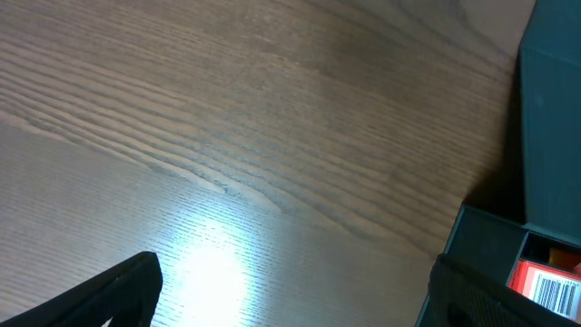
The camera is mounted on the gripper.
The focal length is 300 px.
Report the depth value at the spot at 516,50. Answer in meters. 0.287 m.
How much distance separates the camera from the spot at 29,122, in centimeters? 28.8 cm.
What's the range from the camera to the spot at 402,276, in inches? 12.0 in.
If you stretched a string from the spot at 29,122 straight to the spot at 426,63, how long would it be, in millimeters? 395 mm.
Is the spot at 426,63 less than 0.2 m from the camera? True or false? False.
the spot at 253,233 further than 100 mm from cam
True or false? True.
